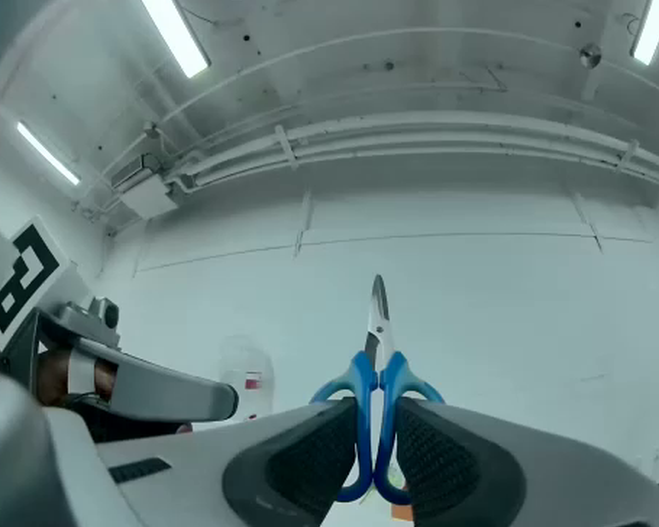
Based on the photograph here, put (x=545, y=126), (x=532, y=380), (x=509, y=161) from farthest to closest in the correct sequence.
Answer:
(x=509, y=161) > (x=545, y=126) > (x=532, y=380)

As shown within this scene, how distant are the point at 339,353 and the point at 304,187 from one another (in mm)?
1584

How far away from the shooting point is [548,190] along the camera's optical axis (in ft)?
4.385

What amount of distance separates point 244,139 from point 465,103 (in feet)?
6.877

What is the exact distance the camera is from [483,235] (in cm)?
132.3

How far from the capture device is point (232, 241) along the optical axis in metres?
2.036

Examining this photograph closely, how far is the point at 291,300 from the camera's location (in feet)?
4.965

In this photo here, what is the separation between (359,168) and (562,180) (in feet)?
6.689

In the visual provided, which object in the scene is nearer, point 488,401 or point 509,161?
point 488,401

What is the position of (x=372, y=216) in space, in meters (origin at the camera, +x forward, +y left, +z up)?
(1.698, -0.334, 0.377)

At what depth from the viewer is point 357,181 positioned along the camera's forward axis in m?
1.975

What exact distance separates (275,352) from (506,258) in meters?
1.675

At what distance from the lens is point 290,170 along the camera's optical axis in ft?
7.801

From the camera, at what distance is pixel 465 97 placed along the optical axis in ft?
4.885

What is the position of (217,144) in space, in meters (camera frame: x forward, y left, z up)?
(2.097, 1.169, 1.222)

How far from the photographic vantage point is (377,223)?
164.9 cm

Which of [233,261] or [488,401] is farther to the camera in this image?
[233,261]

